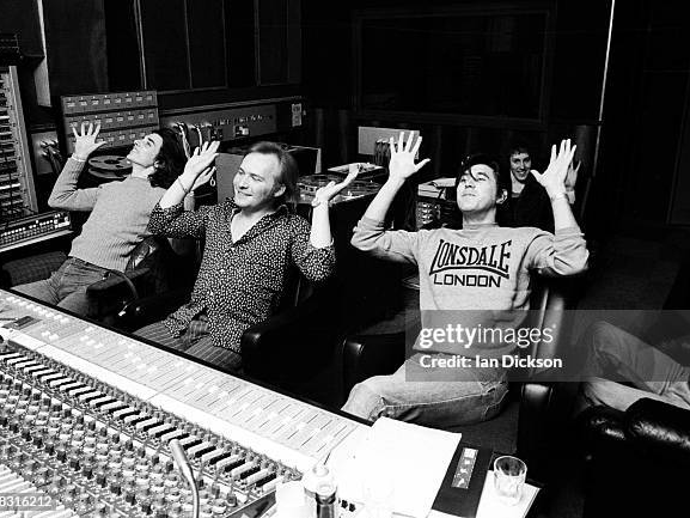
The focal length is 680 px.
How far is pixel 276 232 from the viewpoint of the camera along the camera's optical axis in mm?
2641

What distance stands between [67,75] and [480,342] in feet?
9.80

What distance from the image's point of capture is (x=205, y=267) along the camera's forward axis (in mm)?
2730

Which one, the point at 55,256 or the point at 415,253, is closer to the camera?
the point at 415,253

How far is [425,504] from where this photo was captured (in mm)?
1275

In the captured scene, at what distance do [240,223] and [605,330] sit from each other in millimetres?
1467

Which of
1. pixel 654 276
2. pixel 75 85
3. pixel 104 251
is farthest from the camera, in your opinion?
pixel 654 276

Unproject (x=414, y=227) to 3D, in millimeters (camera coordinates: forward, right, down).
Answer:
(5039, 512, -230)

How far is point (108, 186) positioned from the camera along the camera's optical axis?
3446 millimetres

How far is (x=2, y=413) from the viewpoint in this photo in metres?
1.54

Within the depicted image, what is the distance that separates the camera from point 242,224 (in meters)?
2.74

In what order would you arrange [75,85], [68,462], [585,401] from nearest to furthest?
[68,462], [585,401], [75,85]

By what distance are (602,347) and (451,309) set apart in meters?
0.60

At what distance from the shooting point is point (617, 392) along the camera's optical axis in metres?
2.21

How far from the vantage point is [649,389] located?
2.33 meters

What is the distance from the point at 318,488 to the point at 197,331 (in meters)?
1.60

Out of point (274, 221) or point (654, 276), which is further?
point (654, 276)

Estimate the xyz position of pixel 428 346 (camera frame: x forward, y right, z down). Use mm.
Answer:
(2422, 297, 310)

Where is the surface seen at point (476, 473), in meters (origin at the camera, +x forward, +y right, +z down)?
(1.36, 0.26, 0.43)

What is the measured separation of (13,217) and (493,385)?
279 centimetres

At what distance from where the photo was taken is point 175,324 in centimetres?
270

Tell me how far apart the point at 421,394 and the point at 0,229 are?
2.45 metres

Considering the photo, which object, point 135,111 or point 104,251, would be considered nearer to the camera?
point 104,251
